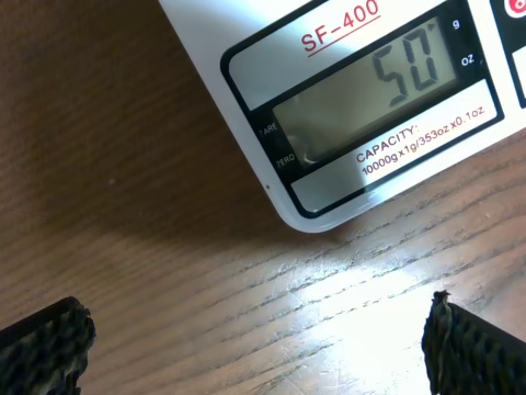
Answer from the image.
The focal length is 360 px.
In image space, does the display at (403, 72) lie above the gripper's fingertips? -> yes
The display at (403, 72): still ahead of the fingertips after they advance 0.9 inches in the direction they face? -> yes
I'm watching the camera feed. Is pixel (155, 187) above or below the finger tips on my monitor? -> above
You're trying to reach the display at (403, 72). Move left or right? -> right
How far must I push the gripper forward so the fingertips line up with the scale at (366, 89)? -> 3.5 centimeters
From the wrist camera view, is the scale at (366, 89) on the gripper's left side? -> no
